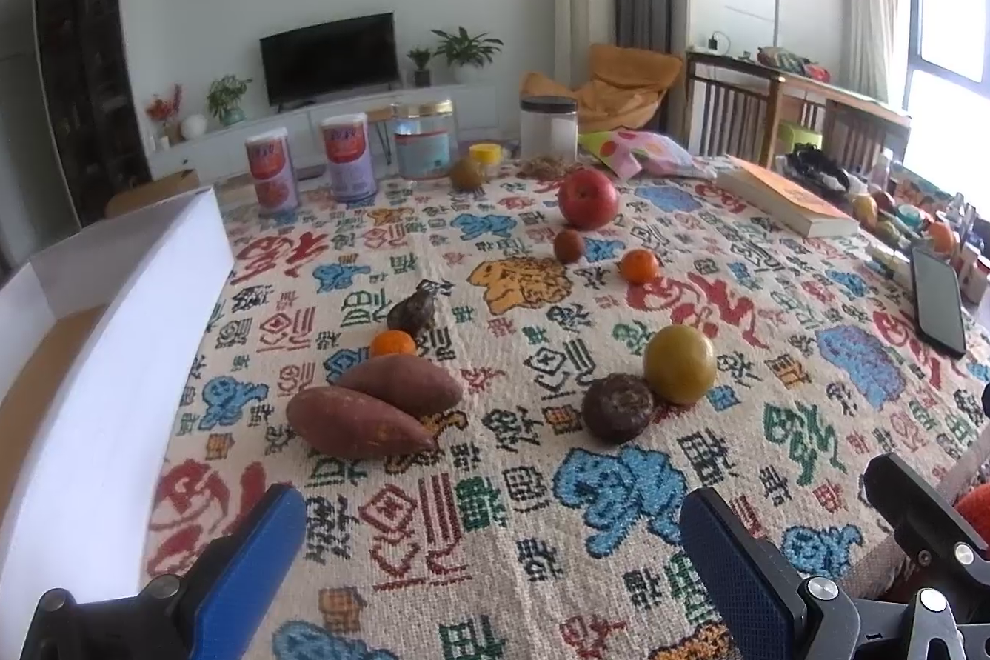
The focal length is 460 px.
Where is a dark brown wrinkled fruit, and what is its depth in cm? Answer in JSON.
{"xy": [616, 405], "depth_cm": 25.8}
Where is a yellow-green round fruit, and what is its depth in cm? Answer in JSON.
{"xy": [678, 358], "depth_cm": 26.3}
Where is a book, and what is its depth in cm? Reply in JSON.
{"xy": [797, 208], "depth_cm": 49.4}
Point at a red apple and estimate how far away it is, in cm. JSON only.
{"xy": [588, 198], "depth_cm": 45.6}
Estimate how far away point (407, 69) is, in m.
2.498
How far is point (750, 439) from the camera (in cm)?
25.7
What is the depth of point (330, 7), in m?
2.123
